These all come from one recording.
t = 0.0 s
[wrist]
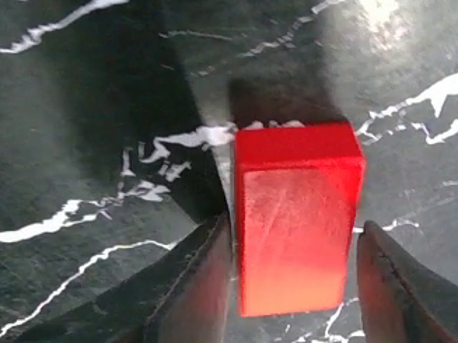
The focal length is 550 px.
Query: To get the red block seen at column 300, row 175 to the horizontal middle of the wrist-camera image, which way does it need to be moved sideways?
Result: left
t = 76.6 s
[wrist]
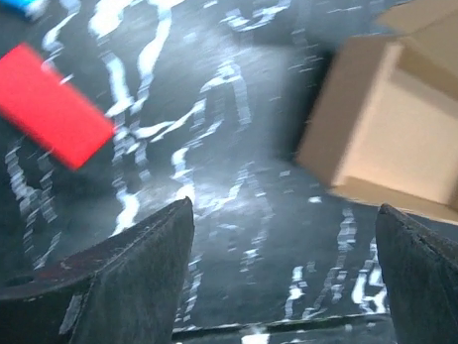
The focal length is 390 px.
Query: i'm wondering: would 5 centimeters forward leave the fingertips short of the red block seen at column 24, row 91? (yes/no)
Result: yes
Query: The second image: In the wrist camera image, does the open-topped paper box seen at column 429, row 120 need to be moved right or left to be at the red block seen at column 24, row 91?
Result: left
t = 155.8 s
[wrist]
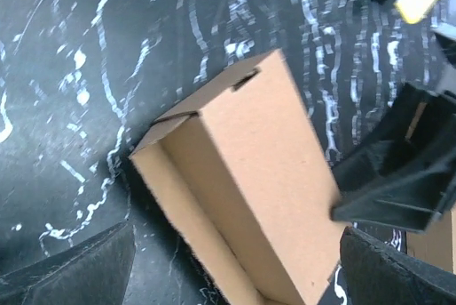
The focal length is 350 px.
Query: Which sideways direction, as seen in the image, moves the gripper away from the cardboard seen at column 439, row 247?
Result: left
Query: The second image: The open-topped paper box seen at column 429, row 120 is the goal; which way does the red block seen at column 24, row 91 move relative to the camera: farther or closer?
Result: farther
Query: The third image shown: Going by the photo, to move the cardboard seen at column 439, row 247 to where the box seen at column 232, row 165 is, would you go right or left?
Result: left
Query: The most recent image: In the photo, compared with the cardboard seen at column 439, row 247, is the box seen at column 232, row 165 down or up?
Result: up
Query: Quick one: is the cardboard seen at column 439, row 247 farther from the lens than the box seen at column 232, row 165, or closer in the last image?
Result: farther
